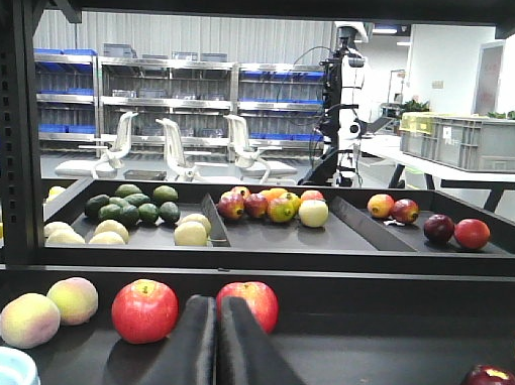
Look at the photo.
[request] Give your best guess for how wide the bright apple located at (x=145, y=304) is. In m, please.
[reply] Looks like 0.097 metres.
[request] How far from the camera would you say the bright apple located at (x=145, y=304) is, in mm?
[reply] I'd say 715 millimetres.
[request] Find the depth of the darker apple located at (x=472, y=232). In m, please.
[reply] Roughly 1.205 metres from the viewpoint.
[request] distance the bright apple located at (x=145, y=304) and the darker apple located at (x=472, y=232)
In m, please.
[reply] Just about 0.868 metres.
